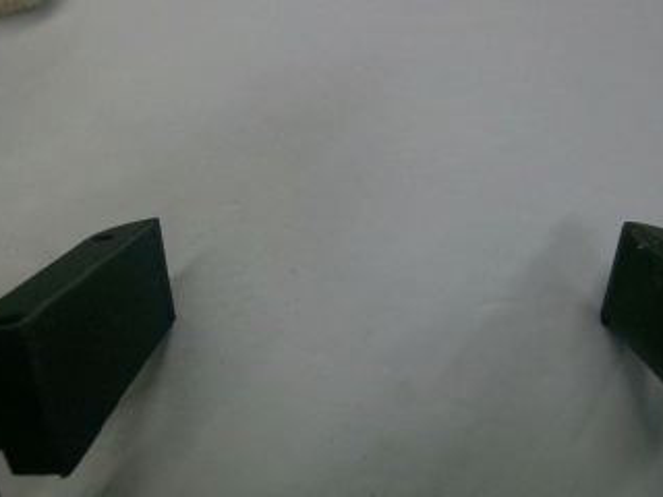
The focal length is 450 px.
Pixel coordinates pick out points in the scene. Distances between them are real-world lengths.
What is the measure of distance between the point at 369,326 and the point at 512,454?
0.038 m

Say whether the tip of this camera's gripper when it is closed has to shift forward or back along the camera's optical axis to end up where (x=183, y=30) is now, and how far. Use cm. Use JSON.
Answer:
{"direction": "forward", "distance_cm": 2.4}

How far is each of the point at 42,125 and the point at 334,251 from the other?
0.085 metres

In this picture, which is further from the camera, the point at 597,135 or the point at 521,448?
the point at 597,135

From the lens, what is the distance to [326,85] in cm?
12.5

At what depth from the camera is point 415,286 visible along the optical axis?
3.95 inches

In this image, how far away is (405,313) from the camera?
0.321 ft

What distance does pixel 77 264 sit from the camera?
0.070 metres

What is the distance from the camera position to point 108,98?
0.125 meters

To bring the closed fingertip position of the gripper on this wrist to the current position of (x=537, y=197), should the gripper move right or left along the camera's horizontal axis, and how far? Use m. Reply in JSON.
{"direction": "right", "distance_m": 0.035}

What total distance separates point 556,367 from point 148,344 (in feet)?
0.265

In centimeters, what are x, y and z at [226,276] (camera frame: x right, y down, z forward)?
(-2.3, 0.6, 10.3)

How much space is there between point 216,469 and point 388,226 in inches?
2.45

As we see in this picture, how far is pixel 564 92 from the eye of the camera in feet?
0.403

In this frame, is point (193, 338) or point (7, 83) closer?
point (193, 338)

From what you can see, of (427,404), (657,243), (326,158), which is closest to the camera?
(657,243)

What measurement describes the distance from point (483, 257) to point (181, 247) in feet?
0.230

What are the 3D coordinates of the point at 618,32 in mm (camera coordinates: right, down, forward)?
(88, -67, 132)

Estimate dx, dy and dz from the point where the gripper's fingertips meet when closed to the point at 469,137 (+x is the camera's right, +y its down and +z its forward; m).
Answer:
(0.020, -0.031, 0.006)

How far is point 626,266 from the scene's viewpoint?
7.6 centimetres

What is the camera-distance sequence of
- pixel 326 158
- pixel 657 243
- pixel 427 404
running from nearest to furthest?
pixel 657 243 → pixel 427 404 → pixel 326 158

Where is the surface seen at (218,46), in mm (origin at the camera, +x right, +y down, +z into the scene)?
(-32, -58, 132)

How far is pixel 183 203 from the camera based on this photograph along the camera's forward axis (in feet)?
0.363

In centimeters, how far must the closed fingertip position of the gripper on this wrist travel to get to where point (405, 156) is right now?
2.6

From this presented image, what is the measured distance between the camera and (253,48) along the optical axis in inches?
5.15

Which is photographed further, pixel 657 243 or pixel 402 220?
pixel 402 220

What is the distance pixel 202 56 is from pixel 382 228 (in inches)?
2.90
